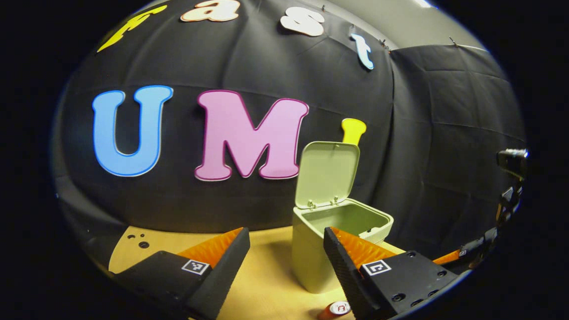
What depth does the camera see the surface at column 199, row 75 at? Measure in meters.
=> 0.358 m
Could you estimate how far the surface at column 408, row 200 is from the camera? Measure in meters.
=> 0.692 m
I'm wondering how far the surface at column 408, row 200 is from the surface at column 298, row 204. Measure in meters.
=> 0.764 m
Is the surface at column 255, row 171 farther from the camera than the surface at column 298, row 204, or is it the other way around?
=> The surface at column 255, row 171
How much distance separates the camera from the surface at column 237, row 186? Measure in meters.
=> 0.496 m
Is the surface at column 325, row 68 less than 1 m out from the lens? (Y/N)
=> Y
